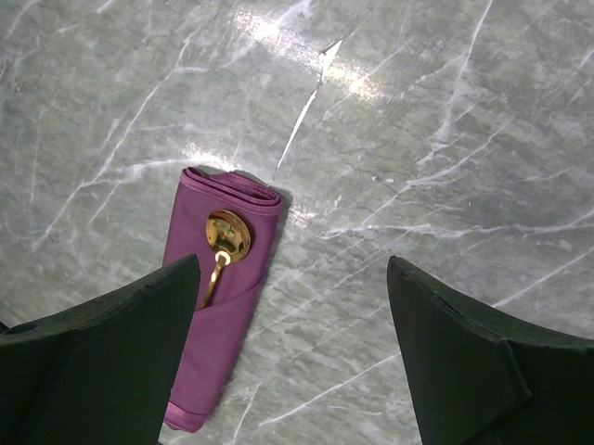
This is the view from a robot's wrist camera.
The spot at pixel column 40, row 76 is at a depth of 32.5 cm.
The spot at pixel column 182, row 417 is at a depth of 33.4 cm.
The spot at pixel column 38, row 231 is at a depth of 37.0 cm.
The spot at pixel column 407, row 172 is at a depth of 25.6 cm.
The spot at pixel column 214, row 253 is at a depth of 30.0 cm.
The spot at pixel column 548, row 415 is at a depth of 5.6 cm.
